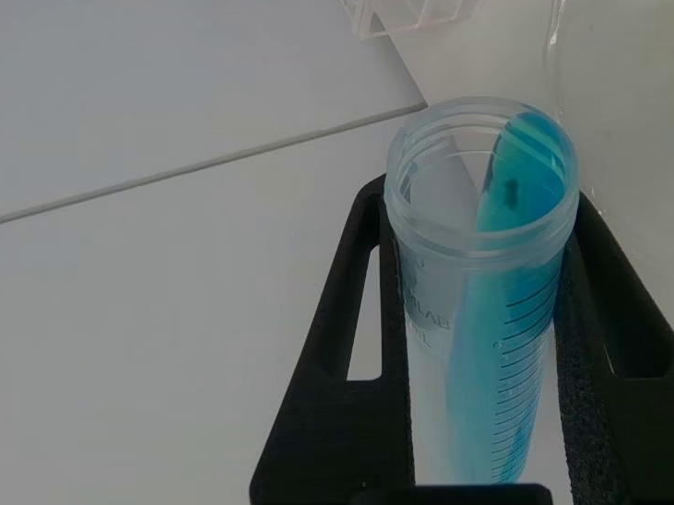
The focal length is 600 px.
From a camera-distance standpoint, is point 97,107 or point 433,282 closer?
point 433,282

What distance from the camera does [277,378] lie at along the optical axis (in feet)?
1.16

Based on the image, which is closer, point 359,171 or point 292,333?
point 292,333

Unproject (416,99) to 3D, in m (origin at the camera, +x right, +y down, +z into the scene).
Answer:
(0.059, -0.113, 0.433)

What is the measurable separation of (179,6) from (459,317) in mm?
391

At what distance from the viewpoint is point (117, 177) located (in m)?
0.38

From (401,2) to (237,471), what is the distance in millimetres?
261

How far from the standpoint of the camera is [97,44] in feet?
1.34

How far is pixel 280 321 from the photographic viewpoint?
36.4 cm

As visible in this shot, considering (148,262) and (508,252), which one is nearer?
(508,252)

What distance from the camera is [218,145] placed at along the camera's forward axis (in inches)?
15.62

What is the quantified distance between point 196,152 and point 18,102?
10.7 cm

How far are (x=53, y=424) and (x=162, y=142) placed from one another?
0.562 ft

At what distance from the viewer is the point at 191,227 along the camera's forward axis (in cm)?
37.5

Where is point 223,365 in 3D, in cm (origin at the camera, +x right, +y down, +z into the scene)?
(-6.2, 6.3, 35.0)

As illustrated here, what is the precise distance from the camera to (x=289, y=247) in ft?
1.25

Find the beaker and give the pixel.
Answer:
(671, 123)

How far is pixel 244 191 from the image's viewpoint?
38.8 cm

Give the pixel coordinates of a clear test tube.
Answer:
(489, 259)
